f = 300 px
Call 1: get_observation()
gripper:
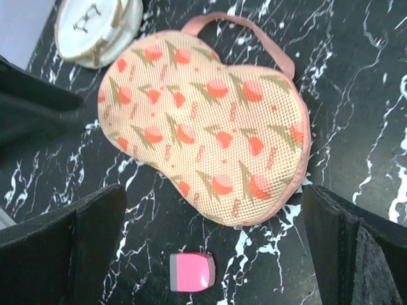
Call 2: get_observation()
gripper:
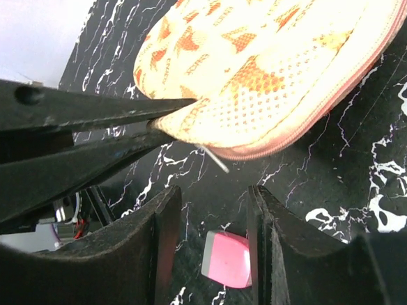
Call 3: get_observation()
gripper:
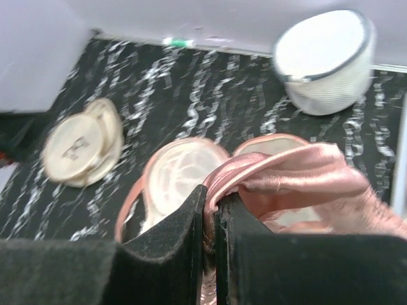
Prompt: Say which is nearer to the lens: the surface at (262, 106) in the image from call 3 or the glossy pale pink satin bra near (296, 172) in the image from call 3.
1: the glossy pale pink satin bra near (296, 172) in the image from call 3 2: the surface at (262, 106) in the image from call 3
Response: 1

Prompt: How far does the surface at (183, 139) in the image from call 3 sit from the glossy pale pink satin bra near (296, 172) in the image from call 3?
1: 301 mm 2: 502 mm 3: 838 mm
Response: 2

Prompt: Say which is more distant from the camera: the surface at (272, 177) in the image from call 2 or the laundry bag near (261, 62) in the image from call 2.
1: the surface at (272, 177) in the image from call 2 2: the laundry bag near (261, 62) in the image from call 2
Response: 1

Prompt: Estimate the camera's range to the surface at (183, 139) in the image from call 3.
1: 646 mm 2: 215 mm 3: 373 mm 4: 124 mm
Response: 1

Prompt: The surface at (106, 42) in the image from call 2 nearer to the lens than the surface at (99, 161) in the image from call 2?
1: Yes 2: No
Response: 2

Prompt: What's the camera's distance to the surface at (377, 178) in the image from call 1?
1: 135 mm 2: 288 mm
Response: 2

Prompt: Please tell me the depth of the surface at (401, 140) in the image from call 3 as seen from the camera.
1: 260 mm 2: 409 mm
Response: 2

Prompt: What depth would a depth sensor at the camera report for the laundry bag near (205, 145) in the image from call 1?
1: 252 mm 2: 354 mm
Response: 2

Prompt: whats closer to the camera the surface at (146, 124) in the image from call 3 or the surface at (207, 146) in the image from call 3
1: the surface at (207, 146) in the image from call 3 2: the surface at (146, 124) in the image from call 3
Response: 1

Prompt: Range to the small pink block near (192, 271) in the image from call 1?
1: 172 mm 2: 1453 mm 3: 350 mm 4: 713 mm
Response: 3

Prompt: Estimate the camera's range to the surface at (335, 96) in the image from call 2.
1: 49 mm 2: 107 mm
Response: 2

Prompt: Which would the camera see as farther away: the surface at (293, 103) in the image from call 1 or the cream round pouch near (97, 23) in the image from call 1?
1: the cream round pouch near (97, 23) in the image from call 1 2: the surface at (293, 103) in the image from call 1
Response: 1

